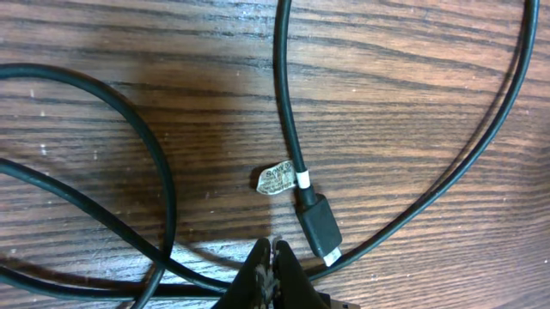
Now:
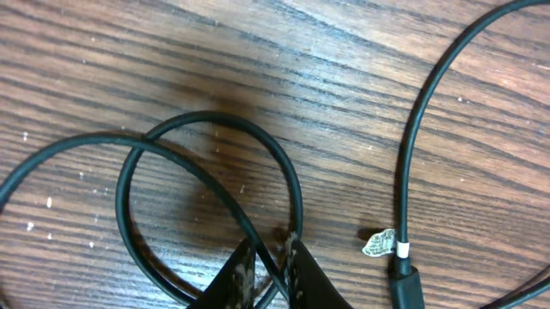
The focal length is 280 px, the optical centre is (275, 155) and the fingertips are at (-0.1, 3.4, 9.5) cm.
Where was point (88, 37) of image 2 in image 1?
out of view
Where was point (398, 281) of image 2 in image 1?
[304, 213]
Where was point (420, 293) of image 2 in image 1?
[332, 220]
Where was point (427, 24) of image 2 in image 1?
out of view
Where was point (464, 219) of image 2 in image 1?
[365, 132]
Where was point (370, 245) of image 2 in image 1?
[263, 183]
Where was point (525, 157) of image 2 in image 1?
[416, 52]
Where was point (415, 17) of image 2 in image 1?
out of view
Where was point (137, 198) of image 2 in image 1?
out of view
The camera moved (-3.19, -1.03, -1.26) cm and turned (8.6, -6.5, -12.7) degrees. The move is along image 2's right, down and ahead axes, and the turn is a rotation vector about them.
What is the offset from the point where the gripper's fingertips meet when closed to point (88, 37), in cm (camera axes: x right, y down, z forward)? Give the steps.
Same point in image 1: out of view, so can't triangulate
Estimated depth ≈ 8.6 cm
Right of the camera = (x − centre x) × depth / focal length = (88 − 275) × 8.6 / 280 = -5.7 cm
Down from the camera = (y − centre y) × depth / focal length = (37 − 155) × 8.6 / 280 = -3.6 cm
From the fingertips = (right, down, depth) − fingertips = (-5.7, -3.6, 8.6) − (-0.1, 3.4, 9.5) = (-5.6, -7.0, -0.9) cm
Between the fingers? no
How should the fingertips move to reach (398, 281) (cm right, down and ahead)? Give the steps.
Same point in image 1: (304, 213)
Lens distortion: small
With the camera's turn undone = (304, 213) rotated by (-8.6, 6.5, 12.7) degrees = (319, 269)
Disparity in x = 319 − 398 = -79 px
Pixels from centre = 319 − 275 = 44 px
Depth = (focal length × move right − pixels from centre × move ahead) / disparity = (280 × (-3.19) − 44 × (-1.26)) / (-79) = (-893.2 − (-55.44)) / (-79) = -837.76 / (-79) = 10.6 cm
Right of the camera = (x − centre x) × depth / focal length = (398 − 275) × 10.6 / 280 = 4.7 cm
Down from the camera = (y − centre y) × depth / focal length = (281 − 155) × 10.6 / 280 = 4.8 cm
From the fingertips = (right, down, depth) − fingertips = (4.7, 4.8, 10.6) − (-0.1, 3.4, 9.5) = (4.8, 1.4, 1.1) cm
Between the fingers? maybe
